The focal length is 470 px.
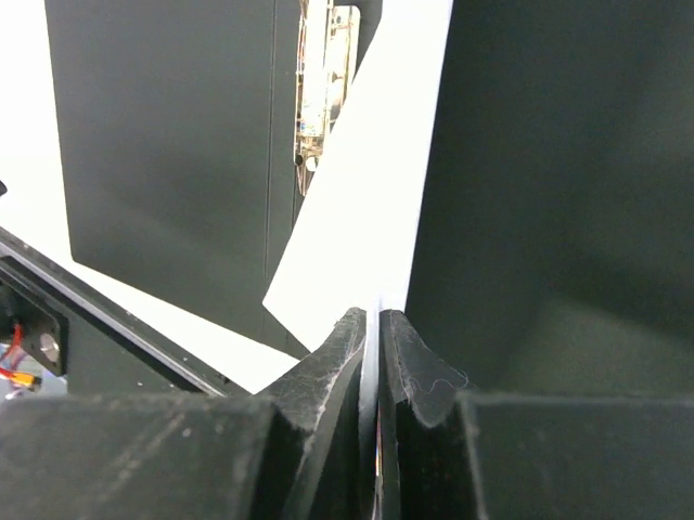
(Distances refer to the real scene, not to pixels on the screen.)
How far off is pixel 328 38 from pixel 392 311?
0.164 metres

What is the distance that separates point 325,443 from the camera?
0.216 feet

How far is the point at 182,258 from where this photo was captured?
1.139ft

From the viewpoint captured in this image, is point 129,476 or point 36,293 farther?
point 36,293

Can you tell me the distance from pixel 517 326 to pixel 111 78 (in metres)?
0.326

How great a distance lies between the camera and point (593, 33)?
17.4cm

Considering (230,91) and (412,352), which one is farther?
(230,91)

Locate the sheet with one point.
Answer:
(371, 217)

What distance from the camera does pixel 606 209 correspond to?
18.4 centimetres

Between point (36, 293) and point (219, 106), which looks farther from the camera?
point (36, 293)

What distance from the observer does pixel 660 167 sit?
0.170 meters

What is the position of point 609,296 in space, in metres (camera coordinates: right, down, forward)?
(0.111, 0.015, 0.190)

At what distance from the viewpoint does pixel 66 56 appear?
375 mm

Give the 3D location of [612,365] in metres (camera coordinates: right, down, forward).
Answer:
(0.115, 0.046, 0.195)

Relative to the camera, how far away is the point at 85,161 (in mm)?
392

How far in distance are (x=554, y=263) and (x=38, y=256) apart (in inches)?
18.86

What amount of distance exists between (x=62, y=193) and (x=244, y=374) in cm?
23.8

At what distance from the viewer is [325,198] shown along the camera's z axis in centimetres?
26.4
